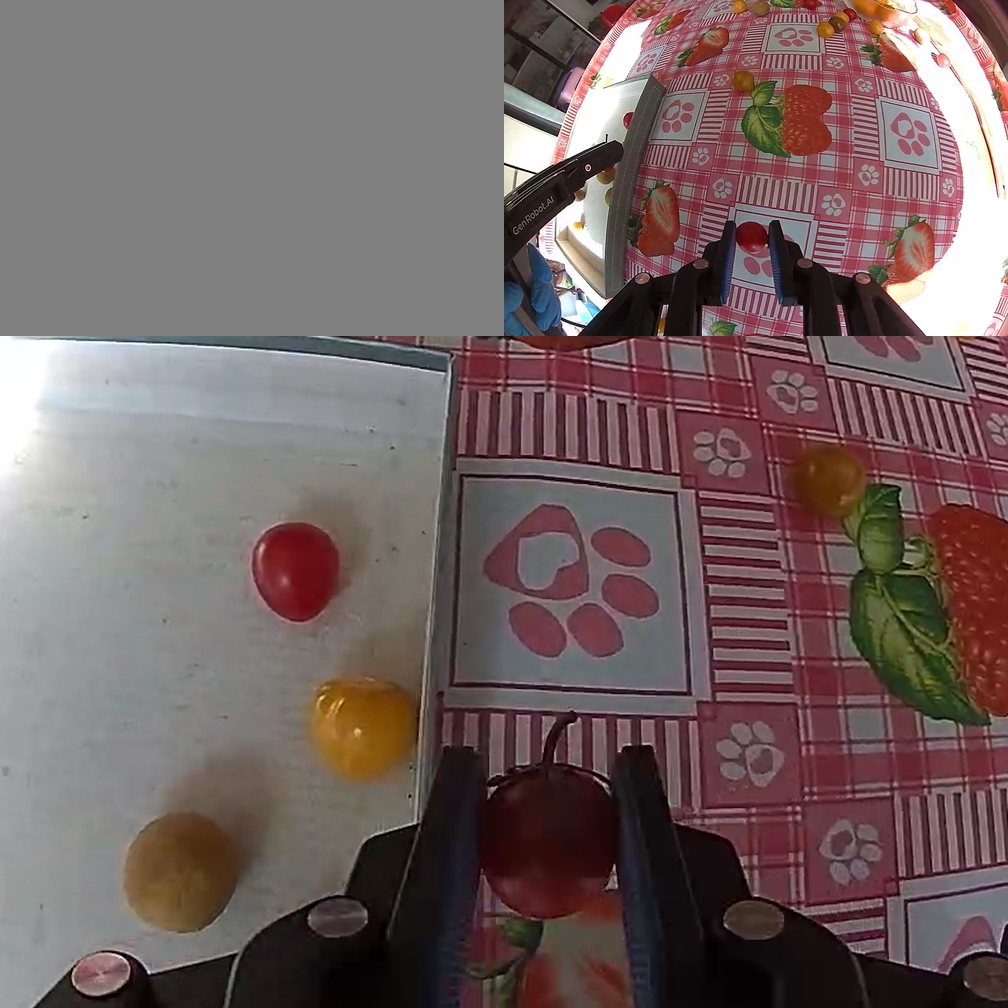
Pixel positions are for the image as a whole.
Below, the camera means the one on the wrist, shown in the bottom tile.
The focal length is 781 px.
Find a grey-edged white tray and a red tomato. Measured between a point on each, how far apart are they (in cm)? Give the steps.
Grey-edged white tray: pixel (434, 515), depth ≈ 20.9 cm
Red tomato: pixel (296, 568), depth ≈ 18.1 cm
Offset across the image ≈ 3.3 cm
Depth offset = 20.9 - 18.1 = 2.8 cm
Total distance = √(offset across the image² + depth offset²) = √(3.3² + 2.8²) = 4.3 cm
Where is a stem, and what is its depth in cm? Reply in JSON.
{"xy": [553, 738], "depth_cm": 19.2}
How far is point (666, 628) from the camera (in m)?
0.212
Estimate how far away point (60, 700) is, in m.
0.171
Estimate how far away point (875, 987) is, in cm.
6.6
